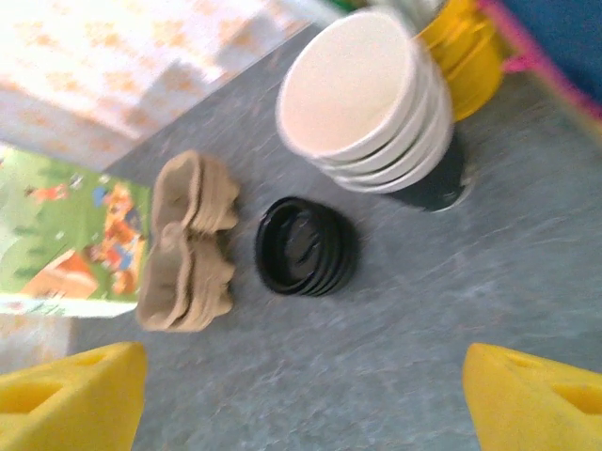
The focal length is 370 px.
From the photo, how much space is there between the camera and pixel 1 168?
1.609 ft

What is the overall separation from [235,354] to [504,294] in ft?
0.979

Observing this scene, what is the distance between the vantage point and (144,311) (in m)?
0.433

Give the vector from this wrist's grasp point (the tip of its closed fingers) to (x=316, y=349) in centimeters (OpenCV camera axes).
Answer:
(1.1, 9.0, 26.9)

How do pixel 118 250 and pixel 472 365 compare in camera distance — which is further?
pixel 118 250

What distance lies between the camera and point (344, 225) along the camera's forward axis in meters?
0.343

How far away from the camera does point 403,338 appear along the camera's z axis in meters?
0.311

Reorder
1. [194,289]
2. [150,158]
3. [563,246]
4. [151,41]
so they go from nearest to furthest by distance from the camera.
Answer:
[563,246], [194,289], [151,41], [150,158]

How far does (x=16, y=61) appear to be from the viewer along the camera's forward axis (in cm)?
55.7

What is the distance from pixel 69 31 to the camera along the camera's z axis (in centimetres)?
51.1

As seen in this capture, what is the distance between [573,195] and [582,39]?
10.3 cm

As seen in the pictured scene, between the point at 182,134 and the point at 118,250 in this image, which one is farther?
the point at 182,134

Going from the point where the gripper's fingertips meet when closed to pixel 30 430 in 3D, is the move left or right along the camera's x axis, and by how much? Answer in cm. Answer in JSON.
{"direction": "left", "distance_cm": 4.3}

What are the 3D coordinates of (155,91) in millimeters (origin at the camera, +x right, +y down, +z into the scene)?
(-257, -226, 629)

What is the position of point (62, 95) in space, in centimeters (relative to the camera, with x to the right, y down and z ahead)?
(-41.8, -21.9, 62.7)

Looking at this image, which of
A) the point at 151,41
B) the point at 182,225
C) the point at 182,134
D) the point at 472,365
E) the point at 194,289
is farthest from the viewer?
the point at 182,134

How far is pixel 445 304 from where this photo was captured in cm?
29.5

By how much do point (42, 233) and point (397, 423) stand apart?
1.639 ft

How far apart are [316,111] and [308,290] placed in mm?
166

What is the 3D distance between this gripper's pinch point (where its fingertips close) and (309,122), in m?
0.146

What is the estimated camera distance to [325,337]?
1.175 ft

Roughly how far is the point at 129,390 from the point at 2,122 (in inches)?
33.02

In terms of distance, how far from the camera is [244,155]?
50.7 cm

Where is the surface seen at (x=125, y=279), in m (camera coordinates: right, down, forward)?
(-0.280, 0.089, 0.571)

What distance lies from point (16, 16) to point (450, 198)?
59.4cm

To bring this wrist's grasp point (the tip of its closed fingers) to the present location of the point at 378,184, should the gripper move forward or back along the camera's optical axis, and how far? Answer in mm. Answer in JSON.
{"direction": "forward", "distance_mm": 137}
